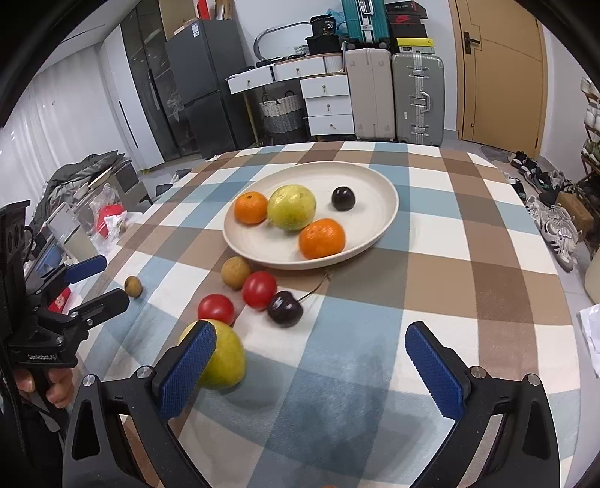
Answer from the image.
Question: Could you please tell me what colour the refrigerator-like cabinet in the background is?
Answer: It is dark grey.

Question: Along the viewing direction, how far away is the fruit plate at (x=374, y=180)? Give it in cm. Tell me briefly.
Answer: The range from the camera to the fruit plate at (x=374, y=180) is 29.2 cm.

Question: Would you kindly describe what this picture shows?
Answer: It shows a gripper over a table with a checked cloth, where fruit lies on and around a plate, with suitcases, drawers and shoes in the room behind.

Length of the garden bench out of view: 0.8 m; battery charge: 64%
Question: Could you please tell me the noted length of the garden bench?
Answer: 0.8 m

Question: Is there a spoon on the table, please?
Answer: No, there is no spoon on the table.

